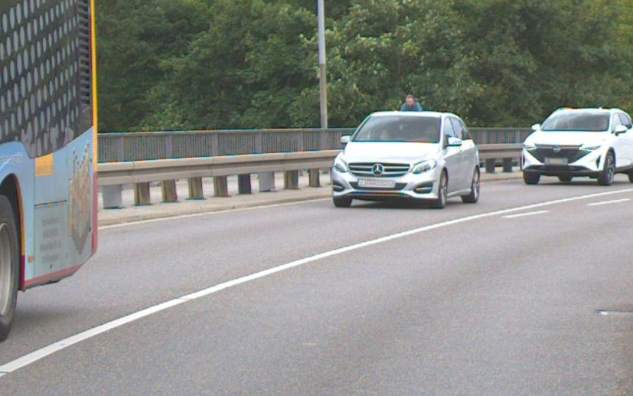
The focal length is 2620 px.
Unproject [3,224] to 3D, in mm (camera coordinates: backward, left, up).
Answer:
(-16048, 1915, -165)

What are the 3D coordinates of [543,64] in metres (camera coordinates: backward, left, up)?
(-79.26, -6.86, 4.00)

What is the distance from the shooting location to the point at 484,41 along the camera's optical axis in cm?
7987

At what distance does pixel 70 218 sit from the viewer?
1810 centimetres

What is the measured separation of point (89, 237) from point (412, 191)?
74.6 feet

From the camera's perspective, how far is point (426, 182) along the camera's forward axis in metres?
41.4

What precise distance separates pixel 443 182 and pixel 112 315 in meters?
22.3

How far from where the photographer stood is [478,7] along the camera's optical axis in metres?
79.0

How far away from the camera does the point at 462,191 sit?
41.8 m

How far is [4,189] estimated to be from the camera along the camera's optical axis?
636 inches

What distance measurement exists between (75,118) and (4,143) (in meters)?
2.13

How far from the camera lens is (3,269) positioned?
16.1 metres

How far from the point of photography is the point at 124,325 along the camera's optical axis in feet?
61.0

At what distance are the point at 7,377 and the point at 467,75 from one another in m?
64.4

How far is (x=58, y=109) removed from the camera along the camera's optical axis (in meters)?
18.4

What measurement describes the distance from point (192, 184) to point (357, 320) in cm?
2041

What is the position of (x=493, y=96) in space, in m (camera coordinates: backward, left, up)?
(-76.99, -5.19, 2.94)

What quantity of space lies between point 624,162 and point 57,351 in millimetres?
38747
